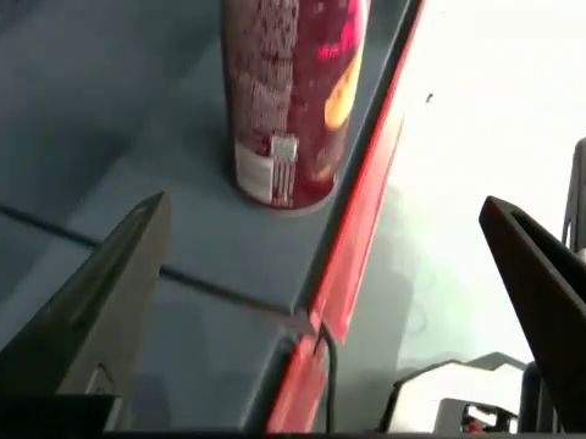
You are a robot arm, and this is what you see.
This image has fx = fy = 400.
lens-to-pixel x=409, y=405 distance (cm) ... 86.3
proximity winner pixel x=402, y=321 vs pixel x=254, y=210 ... pixel x=254, y=210
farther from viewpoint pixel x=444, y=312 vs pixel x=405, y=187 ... pixel x=405, y=187
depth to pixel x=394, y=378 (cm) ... 109.0
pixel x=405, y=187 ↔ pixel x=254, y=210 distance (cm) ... 132.3
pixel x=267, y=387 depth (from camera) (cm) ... 18.8
